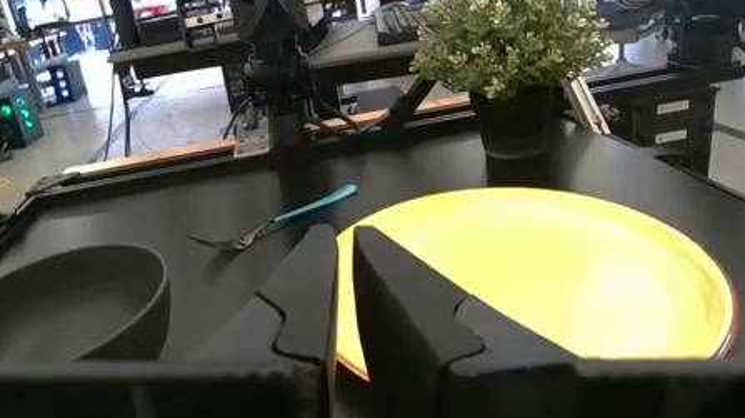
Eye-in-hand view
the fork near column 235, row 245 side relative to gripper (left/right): Left
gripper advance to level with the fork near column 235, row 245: 0.375 meters
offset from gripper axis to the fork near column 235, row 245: Left by 0.073 meters, down by 0.206 meters
